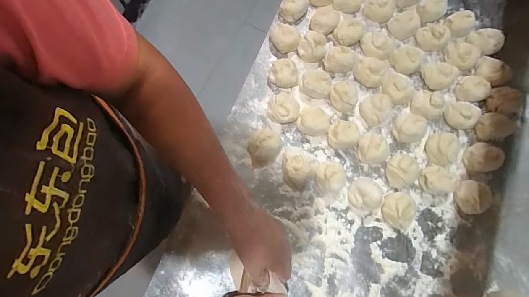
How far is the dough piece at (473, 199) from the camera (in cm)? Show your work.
Endpoints: (453, 197), (492, 197)
Real size: about 6.6 cm
Size in the image = 492 - 453 = 39 px
Focal length: about 280 px
Distance = focal length * real size / size in the image = 280 * 6.6 / 39 = 47.4 cm
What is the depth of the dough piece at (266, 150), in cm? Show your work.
Endpoints: (264, 128), (264, 166)
Real size: about 6.7 cm
Size in the image = 166 - 128 = 38 px
Distance = focal length * real size / size in the image = 280 * 6.7 / 38 = 49.4 cm
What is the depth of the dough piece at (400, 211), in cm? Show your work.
Endpoints: (399, 191), (399, 229)
Real size: about 6.3 cm
Size in the image = 229 - 191 = 38 px
Distance = focal length * real size / size in the image = 280 * 6.3 / 38 = 46.4 cm
